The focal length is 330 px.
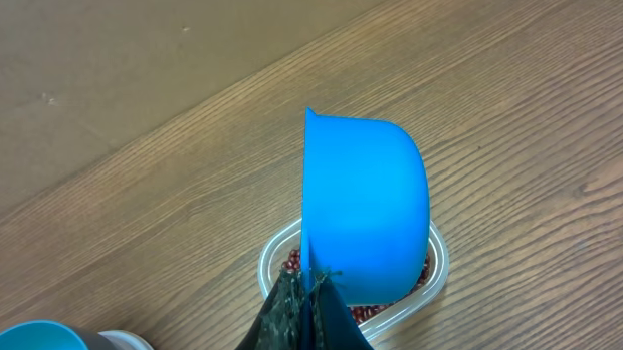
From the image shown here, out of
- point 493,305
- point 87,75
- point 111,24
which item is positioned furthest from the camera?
point 87,75

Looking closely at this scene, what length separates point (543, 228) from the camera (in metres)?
0.323

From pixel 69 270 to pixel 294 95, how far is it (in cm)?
38.3

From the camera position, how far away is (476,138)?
14.91 inches

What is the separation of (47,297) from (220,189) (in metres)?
0.261

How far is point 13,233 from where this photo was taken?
47.6 centimetres

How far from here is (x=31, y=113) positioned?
15.86 inches

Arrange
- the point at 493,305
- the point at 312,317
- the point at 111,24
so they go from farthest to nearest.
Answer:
1. the point at 111,24
2. the point at 493,305
3. the point at 312,317

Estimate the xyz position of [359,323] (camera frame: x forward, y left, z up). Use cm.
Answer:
(26.5, -3.9, -12.1)

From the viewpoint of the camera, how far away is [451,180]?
0.365 metres

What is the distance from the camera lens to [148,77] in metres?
0.434

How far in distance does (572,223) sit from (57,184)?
673 mm

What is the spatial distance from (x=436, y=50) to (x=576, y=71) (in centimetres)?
16.4

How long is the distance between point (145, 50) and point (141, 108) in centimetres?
9.4

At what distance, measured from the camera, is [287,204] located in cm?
39.8

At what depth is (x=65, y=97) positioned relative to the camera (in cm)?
40.6

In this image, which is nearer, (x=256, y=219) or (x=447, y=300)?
(x=447, y=300)

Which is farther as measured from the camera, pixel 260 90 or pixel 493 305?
pixel 260 90

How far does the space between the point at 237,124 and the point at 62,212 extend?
28.6 cm

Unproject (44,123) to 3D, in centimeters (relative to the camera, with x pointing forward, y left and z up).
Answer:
(42.0, 34.7, 6.7)

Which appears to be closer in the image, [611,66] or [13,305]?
[611,66]

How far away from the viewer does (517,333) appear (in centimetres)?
29.2

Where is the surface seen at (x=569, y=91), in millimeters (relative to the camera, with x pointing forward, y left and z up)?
(377, -303, 98)
